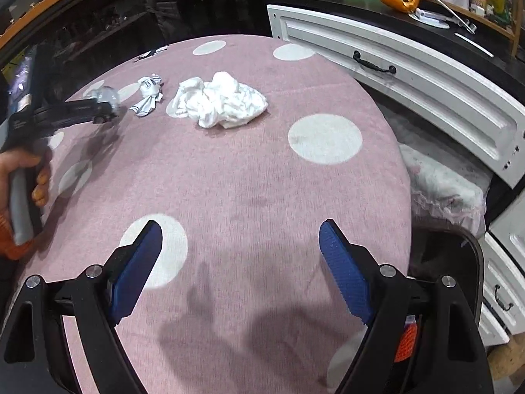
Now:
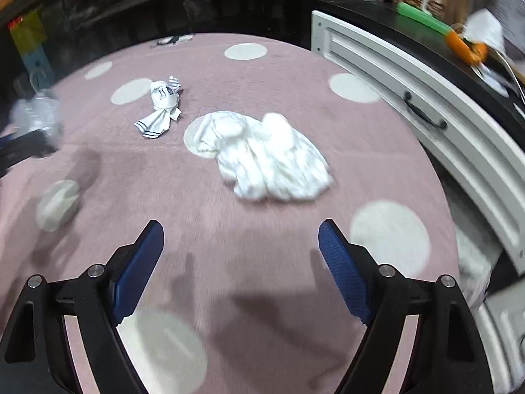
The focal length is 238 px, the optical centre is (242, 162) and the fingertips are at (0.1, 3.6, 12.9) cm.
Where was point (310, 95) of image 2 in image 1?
[257, 64]
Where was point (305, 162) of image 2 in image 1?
[246, 97]
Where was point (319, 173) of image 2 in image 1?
[256, 101]
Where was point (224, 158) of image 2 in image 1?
[190, 104]
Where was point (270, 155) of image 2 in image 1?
[218, 95]
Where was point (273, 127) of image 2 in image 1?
[220, 80]
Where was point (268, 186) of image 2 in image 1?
[218, 112]
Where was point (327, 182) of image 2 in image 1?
[264, 107]
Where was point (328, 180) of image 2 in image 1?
[265, 105]
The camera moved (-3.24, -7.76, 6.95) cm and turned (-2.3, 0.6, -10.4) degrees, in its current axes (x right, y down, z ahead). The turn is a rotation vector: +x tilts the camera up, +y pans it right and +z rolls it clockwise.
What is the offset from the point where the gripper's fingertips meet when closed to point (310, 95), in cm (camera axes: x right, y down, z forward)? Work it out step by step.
Same point in image 1: (257, 64)
Lens distortion: too large to triangulate
Depth by eye ≈ 26.7 cm
Right of the camera ≈ 8.1 cm
Down from the camera ≈ -7.9 cm
Offset = (right, down, depth) − fingertips = (8.1, -7.9, 26.7) − (0.1, 3.6, 12.9) = (8.0, -11.5, 13.8) cm
Between the fingers? no
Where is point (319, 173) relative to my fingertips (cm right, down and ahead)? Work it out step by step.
Same point in image 1: (256, 101)
Lens distortion: small
With the camera's turn undone = (256, 101) rotated by (2.3, -0.6, 10.4) degrees = (265, 94)
Parallax in y = 94 − 173 = -79 px
Pixels from centre = 94 − 162 = -68 px
Depth = (focal length × move down − pixels from centre × move ahead) / parallax = (238 × (-7.76) − (-68) × 6.95) / (-79) = (-1846.88 − (-472.6)) / (-79) = -1374.28 / (-79) = 17.4 cm
Right of the camera ≈ 5.9 cm
Down from the camera ≈ 0.8 cm
Offset = (right, down, depth) − fingertips = (5.9, 0.8, 17.4) − (0.1, 3.6, 12.9) = (5.8, -2.8, 4.5) cm
Between the fingers? no
